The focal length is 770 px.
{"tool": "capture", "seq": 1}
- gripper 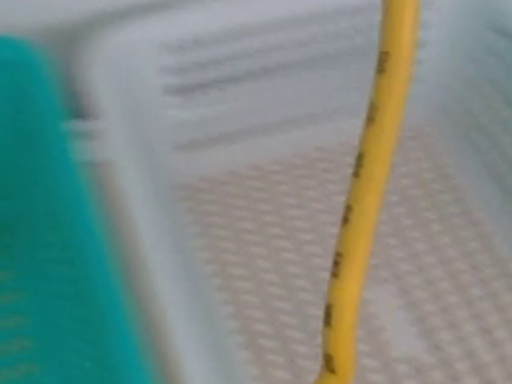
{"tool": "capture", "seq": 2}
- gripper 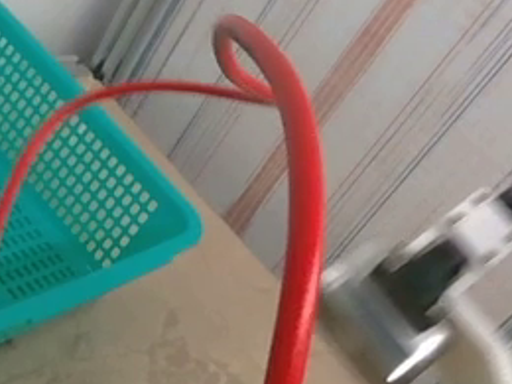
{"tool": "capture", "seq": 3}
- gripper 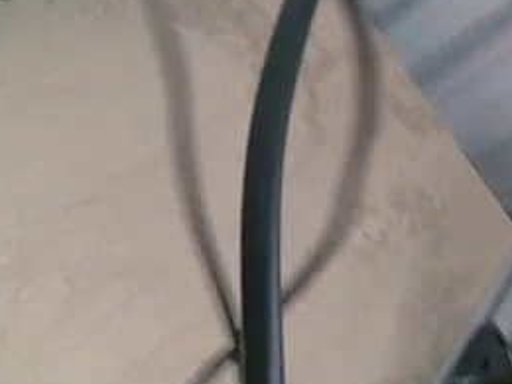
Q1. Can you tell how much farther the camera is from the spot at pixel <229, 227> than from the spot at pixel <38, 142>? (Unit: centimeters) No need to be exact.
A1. roughly 7cm

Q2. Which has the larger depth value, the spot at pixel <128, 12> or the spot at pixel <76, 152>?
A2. the spot at pixel <128, 12>

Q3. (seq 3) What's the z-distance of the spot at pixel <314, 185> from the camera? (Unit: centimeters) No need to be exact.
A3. roughly 57cm

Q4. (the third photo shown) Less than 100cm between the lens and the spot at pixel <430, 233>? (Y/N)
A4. Y

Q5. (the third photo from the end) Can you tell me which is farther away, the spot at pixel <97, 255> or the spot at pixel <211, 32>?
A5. the spot at pixel <211, 32>

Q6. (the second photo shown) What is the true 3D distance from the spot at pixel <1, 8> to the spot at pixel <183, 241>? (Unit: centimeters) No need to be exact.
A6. roughly 29cm

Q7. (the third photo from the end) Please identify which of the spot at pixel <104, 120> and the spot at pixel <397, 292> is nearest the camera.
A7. the spot at pixel <104, 120>

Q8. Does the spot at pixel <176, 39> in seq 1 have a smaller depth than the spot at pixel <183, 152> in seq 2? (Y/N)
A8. Y

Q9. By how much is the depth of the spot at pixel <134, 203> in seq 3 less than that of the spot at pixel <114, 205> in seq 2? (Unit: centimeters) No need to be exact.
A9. 19cm

